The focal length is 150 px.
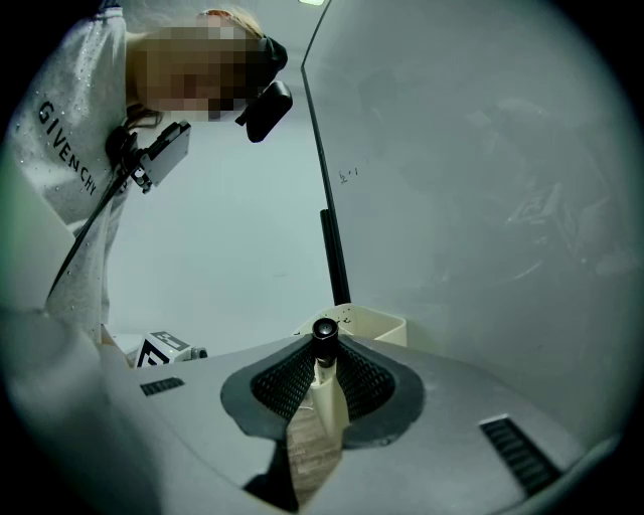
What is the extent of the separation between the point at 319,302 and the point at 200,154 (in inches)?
39.85

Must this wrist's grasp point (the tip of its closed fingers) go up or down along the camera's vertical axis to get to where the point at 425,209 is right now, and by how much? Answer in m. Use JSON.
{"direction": "up", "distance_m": 0.093}

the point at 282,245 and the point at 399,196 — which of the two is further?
the point at 282,245

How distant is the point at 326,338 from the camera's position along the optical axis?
0.09m

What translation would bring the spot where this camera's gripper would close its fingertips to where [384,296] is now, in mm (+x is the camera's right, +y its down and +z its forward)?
(81, -4, 71)

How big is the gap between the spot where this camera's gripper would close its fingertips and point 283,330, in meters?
0.72

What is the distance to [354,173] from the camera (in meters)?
0.19

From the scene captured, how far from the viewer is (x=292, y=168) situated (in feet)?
2.50

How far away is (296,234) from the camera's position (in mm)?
759

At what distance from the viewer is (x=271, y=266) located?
0.70m

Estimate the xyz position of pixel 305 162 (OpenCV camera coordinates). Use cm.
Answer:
(-11.5, -54.5, 79.0)

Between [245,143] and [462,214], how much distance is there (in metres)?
0.98

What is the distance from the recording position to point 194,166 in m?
0.55

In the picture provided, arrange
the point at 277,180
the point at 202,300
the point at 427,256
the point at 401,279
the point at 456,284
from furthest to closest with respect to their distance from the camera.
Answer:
the point at 277,180 → the point at 202,300 → the point at 401,279 → the point at 427,256 → the point at 456,284

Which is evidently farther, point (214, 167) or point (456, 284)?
point (214, 167)

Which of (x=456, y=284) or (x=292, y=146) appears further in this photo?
(x=292, y=146)

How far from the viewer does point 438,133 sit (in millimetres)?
82

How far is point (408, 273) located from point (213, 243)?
75.3 cm

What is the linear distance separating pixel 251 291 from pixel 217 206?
0.43 metres

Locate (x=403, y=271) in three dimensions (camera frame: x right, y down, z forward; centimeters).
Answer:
(8.0, 1.5, 14.6)

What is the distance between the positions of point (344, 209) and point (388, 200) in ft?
0.30

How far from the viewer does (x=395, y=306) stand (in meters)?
0.16

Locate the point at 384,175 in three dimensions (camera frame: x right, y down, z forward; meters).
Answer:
(0.064, -0.087, 0.145)

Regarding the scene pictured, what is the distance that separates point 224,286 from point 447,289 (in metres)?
0.77

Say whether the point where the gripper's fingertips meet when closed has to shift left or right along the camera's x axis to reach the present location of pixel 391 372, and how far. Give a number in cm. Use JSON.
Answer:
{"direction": "right", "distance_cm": 3.7}

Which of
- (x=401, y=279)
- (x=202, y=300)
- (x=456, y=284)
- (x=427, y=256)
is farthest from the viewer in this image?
(x=202, y=300)

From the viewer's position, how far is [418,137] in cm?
9.8
